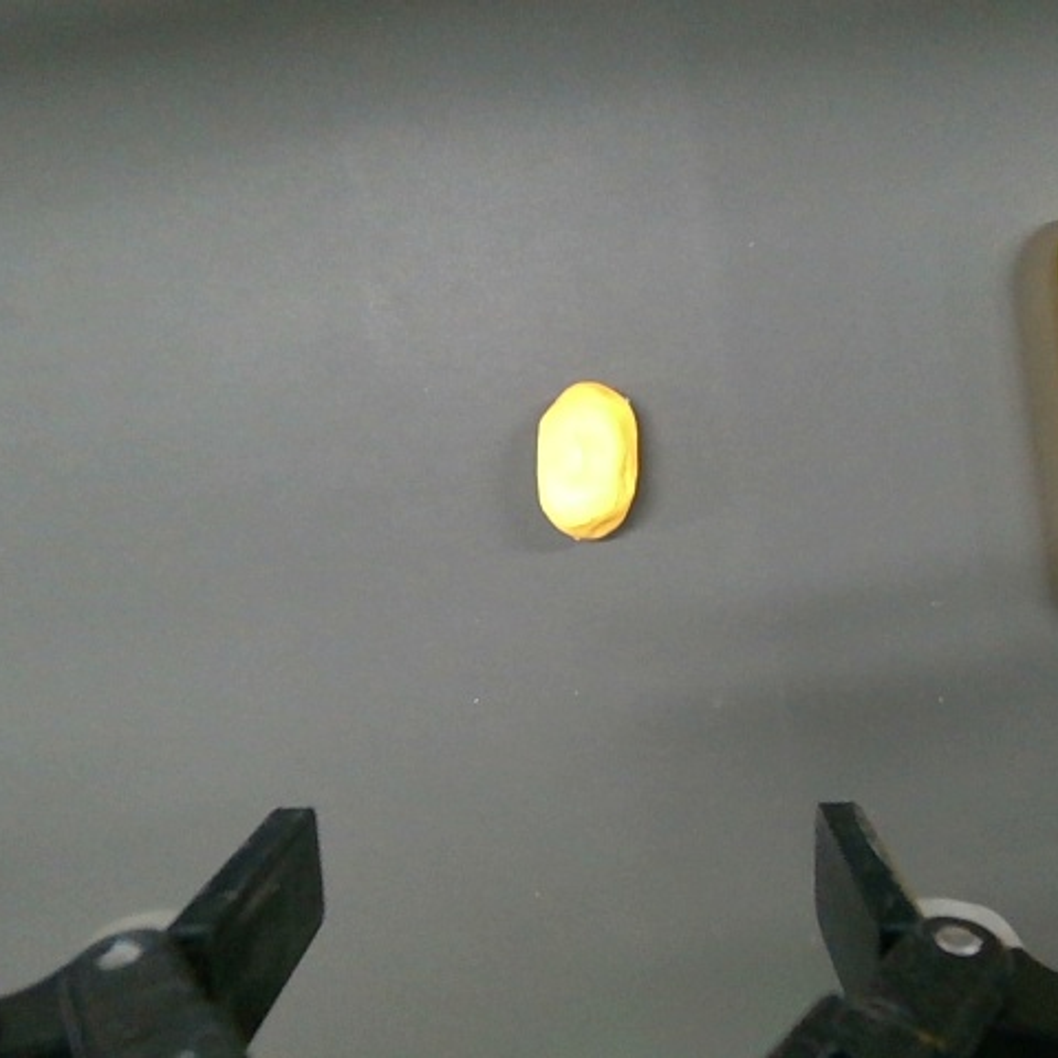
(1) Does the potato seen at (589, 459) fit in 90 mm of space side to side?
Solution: Yes
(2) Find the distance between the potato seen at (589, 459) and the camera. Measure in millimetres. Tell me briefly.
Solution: Depth: 497 mm.
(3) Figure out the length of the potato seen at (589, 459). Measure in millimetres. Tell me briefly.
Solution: 94 mm or so.
